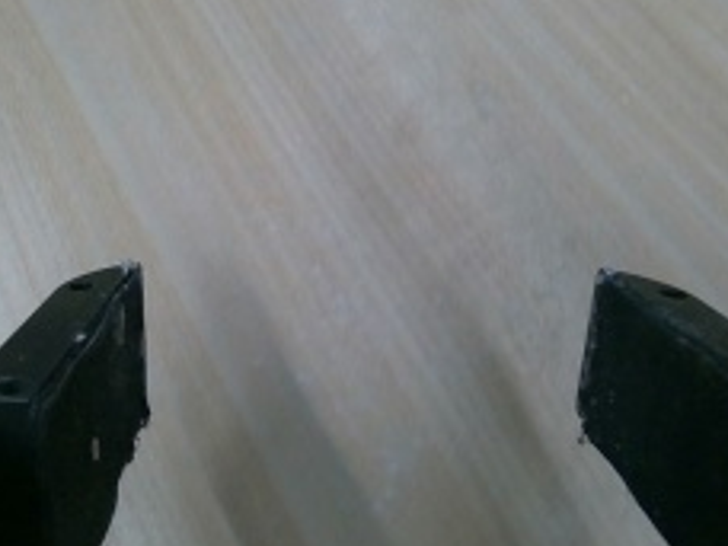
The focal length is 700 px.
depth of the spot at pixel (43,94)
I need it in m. Its depth is about 0.139m.
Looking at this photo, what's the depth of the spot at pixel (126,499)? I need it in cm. Looks like 11.8cm.
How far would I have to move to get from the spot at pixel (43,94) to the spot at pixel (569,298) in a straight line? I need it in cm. It's about 11.3cm.
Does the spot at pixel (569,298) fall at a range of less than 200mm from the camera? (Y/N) Y
